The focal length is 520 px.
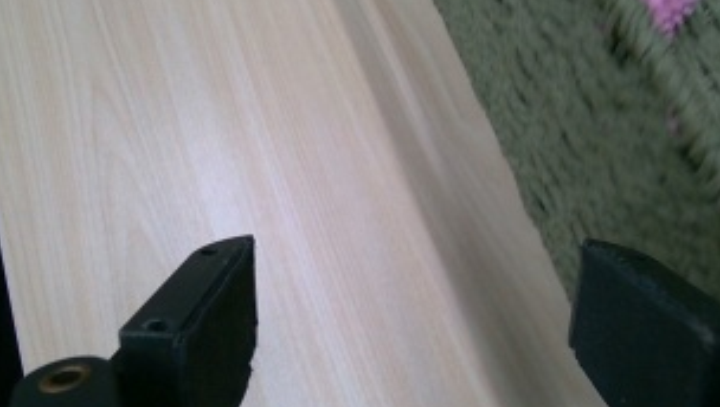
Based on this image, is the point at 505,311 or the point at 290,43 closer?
the point at 505,311

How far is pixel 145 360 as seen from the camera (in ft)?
0.219

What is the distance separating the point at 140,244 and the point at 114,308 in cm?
3.1

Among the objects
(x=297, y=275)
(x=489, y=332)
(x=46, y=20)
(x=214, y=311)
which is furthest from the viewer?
(x=46, y=20)

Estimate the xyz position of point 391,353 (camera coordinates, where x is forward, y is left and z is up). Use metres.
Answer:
(0.207, -0.013, -0.061)

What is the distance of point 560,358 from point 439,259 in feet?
0.199

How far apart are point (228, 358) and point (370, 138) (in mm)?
163

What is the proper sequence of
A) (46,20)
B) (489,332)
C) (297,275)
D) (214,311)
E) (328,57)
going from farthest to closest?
(46,20) → (328,57) → (297,275) → (489,332) → (214,311)

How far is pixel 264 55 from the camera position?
0.255m

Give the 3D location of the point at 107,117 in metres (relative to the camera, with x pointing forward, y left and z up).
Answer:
(0.262, 0.127, 0.043)

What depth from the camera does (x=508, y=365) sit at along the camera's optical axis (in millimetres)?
198

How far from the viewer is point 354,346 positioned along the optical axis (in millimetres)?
210

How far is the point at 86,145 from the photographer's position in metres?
0.260

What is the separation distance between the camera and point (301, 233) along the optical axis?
22.8 cm

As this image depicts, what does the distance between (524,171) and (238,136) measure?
0.430 feet

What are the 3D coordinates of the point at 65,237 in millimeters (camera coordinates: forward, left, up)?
(248, 142, -17)

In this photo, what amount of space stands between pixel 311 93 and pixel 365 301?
0.101m

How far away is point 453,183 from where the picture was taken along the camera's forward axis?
0.725 feet

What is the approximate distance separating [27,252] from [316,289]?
14.7 centimetres

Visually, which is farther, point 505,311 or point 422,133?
point 422,133

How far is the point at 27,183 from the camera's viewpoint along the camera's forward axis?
0.260 m

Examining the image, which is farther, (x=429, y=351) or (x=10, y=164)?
(x=10, y=164)

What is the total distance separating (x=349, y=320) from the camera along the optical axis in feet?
0.701
